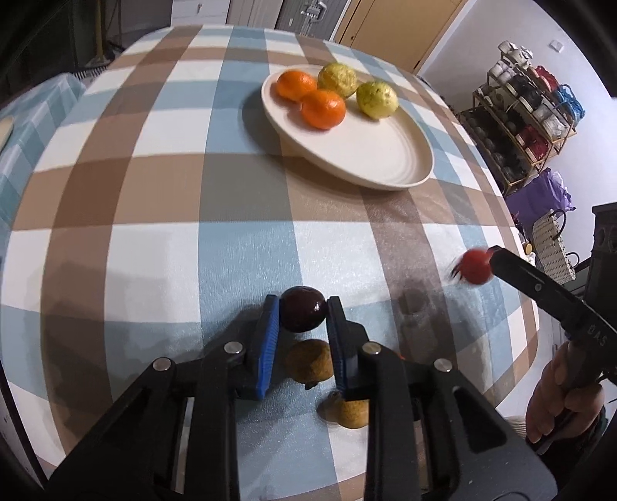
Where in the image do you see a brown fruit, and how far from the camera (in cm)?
(309, 362), 10.9 cm

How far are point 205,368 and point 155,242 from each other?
0.100m

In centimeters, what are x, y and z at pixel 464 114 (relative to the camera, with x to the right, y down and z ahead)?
(119.1, -93.8, 125.4)

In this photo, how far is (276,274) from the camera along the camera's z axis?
14.9 cm

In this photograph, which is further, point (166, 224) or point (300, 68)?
point (300, 68)

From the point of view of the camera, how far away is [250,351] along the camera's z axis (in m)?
0.080

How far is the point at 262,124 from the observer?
0.203 metres

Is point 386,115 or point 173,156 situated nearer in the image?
point 173,156

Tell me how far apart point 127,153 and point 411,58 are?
2603 millimetres

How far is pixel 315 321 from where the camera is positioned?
12.0 cm

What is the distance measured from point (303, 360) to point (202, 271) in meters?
0.079

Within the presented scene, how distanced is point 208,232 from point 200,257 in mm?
18

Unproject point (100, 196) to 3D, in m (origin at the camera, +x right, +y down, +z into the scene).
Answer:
(-0.153, -0.035, 0.129)

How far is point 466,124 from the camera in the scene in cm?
122.1

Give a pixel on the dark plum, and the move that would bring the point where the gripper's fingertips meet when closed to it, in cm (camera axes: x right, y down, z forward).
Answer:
[303, 314], offset (0.1, 0.3, -1.2)

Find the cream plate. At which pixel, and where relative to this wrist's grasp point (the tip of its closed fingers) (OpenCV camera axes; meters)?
(386, 154), offset (0.091, -0.130, 0.105)

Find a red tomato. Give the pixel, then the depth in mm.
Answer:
[475, 266], 129 mm

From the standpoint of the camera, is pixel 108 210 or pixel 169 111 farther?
pixel 169 111

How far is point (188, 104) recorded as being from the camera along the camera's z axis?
0.626 feet

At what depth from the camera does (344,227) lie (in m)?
0.180

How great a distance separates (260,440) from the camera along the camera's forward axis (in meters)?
0.102

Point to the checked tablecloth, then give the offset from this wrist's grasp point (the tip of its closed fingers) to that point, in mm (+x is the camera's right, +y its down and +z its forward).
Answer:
(154,216), offset (-100, -52, 9)
